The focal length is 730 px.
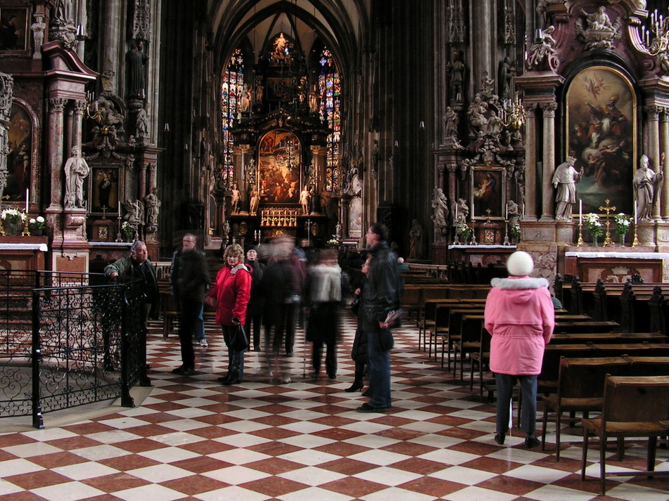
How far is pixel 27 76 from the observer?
13702mm

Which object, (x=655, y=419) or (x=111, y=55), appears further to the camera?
(x=111, y=55)

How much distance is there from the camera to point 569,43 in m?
16.2

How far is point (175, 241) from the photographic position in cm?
995

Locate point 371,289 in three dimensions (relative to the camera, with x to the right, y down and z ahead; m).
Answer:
(0.38, 0.40, 7.35)

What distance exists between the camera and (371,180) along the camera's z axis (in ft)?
134

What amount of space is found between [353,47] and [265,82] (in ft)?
44.5

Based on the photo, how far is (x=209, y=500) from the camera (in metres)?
4.68

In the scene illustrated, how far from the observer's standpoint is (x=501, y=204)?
24340 millimetres

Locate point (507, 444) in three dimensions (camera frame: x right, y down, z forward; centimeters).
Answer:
(146, 164, 612)

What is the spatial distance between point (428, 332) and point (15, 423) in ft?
31.5

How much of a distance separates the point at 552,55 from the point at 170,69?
2025 centimetres

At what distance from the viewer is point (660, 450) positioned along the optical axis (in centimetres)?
597

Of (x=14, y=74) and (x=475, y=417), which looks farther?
(x=14, y=74)

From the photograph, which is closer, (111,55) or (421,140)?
(111,55)

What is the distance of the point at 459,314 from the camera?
30.9 feet

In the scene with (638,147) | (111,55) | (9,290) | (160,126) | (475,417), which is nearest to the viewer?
(475,417)

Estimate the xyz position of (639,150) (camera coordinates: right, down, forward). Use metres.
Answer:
(6.81, -2.23, 16.16)

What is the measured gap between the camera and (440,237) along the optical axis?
25.7m

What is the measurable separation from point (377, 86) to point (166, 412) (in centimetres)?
3458

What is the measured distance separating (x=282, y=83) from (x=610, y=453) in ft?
179

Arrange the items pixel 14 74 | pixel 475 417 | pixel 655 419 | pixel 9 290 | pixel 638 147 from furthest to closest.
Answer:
pixel 638 147, pixel 14 74, pixel 9 290, pixel 475 417, pixel 655 419

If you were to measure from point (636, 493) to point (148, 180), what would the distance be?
827 inches
